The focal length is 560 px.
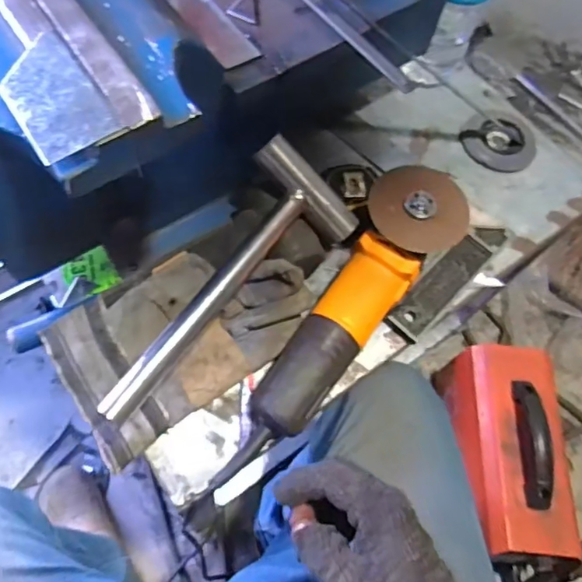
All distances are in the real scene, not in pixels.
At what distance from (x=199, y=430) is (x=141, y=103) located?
1.014ft

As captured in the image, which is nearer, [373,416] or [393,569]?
[393,569]

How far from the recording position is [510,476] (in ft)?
2.90

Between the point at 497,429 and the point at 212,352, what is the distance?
0.57 meters

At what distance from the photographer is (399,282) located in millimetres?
549

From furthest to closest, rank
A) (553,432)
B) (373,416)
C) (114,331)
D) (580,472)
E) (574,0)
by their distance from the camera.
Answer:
(574,0) → (580,472) → (553,432) → (373,416) → (114,331)

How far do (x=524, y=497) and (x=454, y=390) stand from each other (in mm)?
197

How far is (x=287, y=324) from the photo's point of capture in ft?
1.80

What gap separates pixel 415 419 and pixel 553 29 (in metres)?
1.49

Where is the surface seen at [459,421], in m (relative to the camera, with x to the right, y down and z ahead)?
(0.276, 0.213, 0.969)

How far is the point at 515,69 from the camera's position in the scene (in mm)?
1489

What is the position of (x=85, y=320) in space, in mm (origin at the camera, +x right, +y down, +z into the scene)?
(-195, 27, 525)

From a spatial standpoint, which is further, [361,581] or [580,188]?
[580,188]

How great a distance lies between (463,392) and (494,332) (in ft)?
0.87

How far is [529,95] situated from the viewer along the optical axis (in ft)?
4.87

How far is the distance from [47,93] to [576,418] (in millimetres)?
1135

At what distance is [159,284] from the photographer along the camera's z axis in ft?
1.75

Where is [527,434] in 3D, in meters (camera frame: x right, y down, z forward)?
(0.355, 0.213, 0.892)

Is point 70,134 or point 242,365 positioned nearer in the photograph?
point 70,134

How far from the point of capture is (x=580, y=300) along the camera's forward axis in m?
1.26

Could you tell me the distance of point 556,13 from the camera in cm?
159.6

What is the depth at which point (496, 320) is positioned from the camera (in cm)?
120.7

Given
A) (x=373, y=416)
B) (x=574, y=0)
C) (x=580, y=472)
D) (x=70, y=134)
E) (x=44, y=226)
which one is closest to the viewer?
(x=70, y=134)
